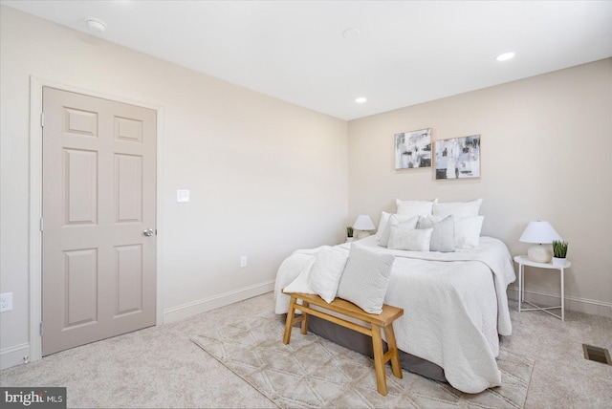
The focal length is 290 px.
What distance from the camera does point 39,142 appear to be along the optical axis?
218cm

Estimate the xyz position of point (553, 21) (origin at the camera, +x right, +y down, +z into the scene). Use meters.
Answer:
(1.90, -1.41, 2.24)

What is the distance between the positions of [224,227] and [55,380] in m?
1.81

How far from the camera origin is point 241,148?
136 inches

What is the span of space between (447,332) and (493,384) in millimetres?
400

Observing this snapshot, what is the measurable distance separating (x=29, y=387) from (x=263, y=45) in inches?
119

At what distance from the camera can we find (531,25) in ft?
7.51

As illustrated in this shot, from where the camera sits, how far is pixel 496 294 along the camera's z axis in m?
2.28

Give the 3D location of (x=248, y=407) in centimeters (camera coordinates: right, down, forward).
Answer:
(-33, 116, 166)

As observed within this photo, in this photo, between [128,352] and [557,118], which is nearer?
[128,352]

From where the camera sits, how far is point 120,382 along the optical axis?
1.89 metres

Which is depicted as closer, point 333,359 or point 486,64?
point 333,359

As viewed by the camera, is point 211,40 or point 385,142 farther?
point 385,142

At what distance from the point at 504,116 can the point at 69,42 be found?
4.36 m

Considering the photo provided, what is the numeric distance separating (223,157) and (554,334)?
11.7ft

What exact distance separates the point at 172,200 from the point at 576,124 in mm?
4192

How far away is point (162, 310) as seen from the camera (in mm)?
2811

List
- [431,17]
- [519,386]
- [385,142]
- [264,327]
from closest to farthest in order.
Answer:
[519,386] < [431,17] < [264,327] < [385,142]

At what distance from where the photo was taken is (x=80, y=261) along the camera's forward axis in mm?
2365

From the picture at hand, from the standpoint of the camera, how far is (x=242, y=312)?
3.06m

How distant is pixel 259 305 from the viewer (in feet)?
10.8

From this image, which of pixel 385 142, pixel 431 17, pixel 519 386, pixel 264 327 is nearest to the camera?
pixel 519 386

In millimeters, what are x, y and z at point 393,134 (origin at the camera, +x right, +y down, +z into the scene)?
(1315, -1056, 4379)
